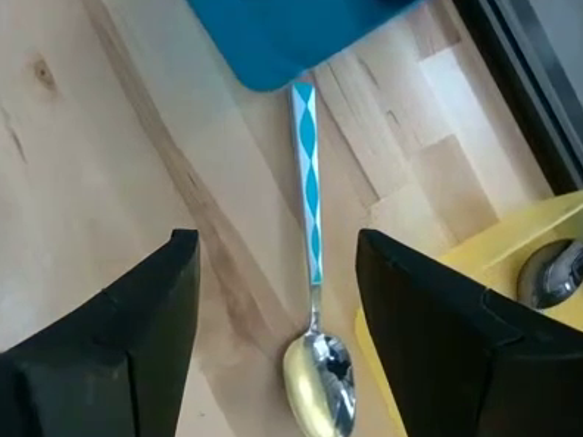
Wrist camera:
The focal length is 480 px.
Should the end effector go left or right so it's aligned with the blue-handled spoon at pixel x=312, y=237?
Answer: Right, no doubt.
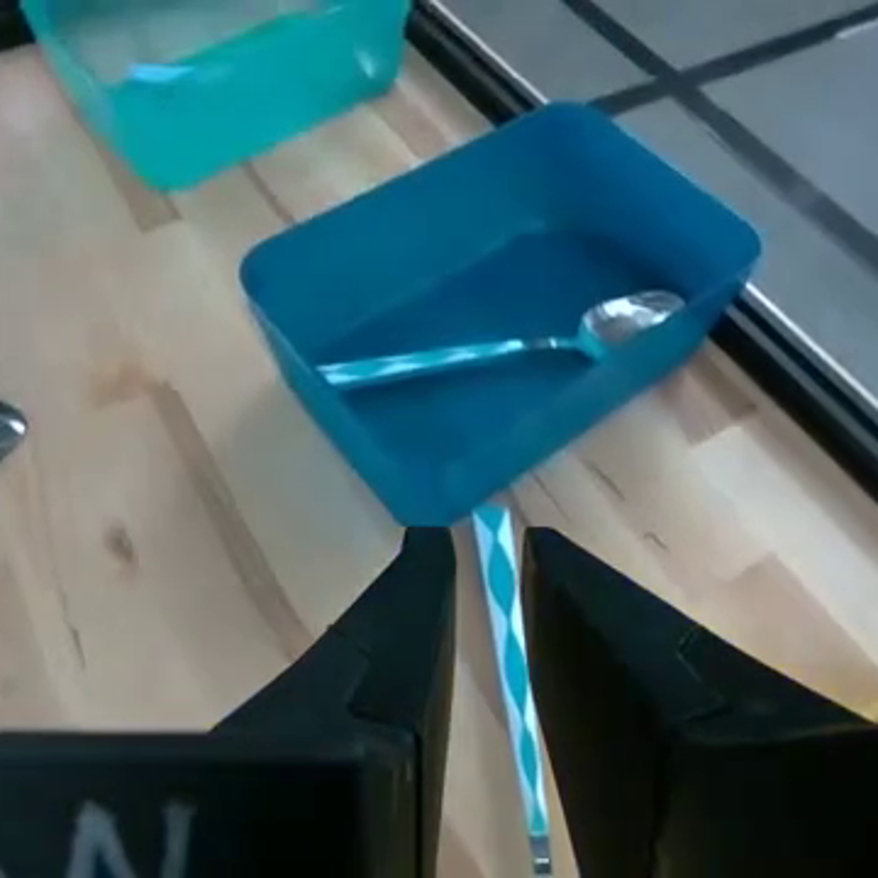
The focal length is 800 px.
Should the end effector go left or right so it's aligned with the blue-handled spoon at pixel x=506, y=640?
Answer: Right, no doubt.
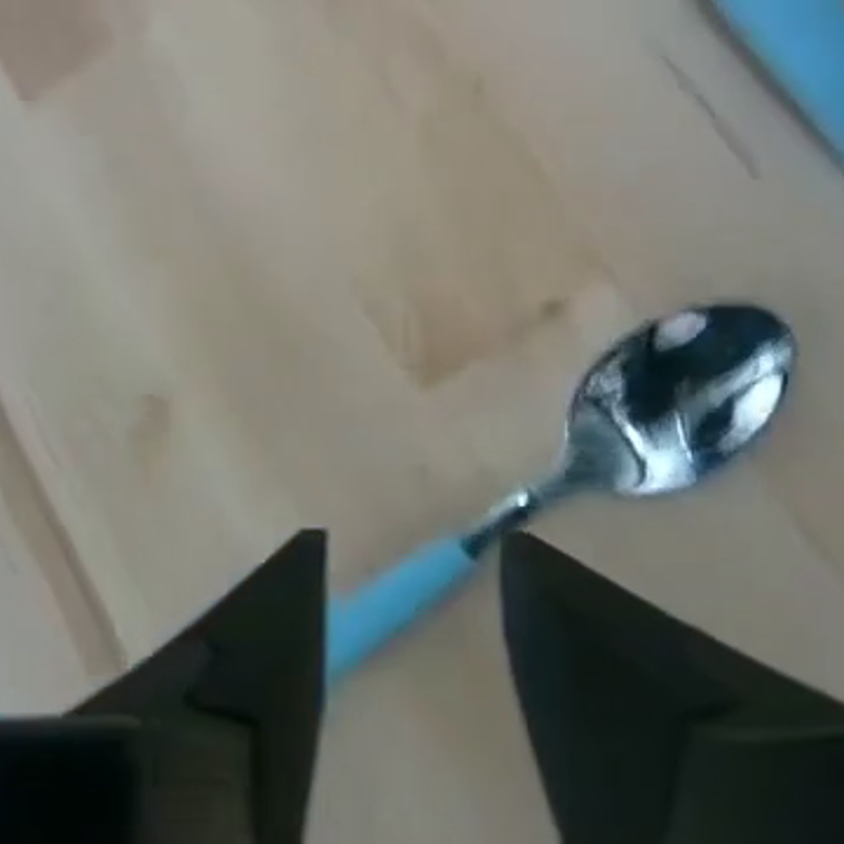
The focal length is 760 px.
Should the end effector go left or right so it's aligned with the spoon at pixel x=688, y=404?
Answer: Right, no doubt.
